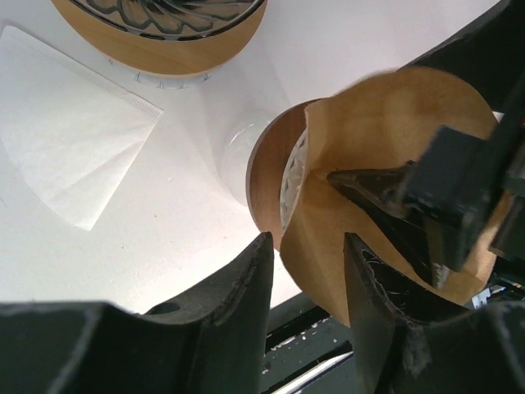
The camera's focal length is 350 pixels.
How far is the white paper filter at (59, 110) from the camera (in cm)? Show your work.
Actual size ≈ 9.6 cm
Endpoints: (22, 174), (85, 67)
Apparent size = √((85 − 22)² + (174 − 67)²) = 124 px
Distance = focal length × actual size / apparent size = 350 × 9.6 / 124 = 27.1 cm
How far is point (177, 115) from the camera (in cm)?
30.3
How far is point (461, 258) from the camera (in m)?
0.104
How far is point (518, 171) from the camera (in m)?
0.082
